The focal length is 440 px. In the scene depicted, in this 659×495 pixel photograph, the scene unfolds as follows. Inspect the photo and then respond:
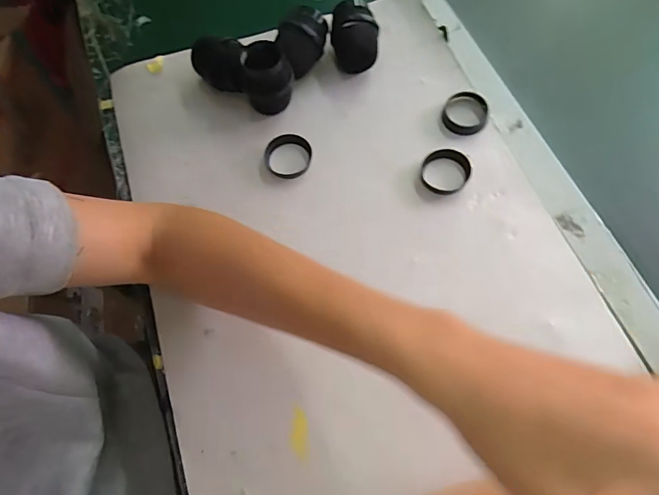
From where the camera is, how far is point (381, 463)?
310 millimetres

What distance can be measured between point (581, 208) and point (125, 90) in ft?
1.514

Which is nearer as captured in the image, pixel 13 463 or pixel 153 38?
pixel 13 463

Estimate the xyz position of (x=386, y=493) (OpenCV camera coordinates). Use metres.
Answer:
(0.039, 0.168, 0.300)

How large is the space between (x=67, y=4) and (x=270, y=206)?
1.539 m

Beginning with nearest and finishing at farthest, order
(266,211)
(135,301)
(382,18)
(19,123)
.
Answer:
1. (266,211)
2. (382,18)
3. (19,123)
4. (135,301)

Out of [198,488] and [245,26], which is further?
[245,26]

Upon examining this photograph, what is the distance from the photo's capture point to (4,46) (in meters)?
0.840

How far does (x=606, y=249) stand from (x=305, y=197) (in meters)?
0.260

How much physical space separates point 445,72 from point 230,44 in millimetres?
213

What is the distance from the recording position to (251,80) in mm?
403

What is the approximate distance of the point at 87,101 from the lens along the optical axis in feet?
5.229

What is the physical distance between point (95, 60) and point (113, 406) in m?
0.367

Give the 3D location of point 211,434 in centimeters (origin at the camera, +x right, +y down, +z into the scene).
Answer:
(-8.6, 13.7, 32.0)

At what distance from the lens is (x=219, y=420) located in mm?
326

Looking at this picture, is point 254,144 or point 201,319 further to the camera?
point 254,144

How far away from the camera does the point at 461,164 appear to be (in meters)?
0.393

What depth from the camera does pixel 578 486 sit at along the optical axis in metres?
0.172

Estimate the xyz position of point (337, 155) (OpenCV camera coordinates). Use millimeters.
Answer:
(7, -86, 411)

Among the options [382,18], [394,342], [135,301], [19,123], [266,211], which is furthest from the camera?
[135,301]

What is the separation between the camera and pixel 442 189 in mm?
381

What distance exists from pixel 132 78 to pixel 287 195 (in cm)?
22.6

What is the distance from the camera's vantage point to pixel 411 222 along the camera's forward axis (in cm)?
38.6
